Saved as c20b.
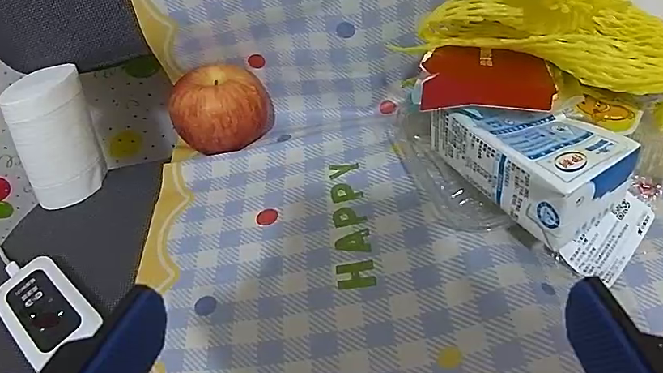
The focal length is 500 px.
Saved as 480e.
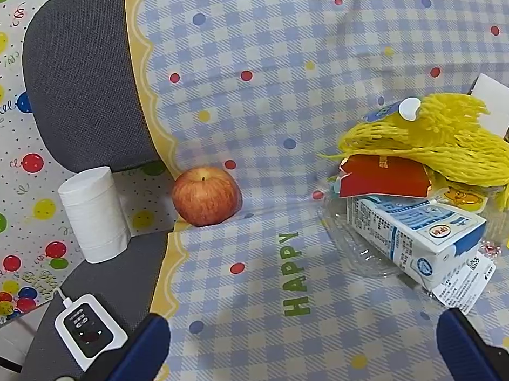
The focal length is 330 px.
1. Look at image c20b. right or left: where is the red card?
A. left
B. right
B. right
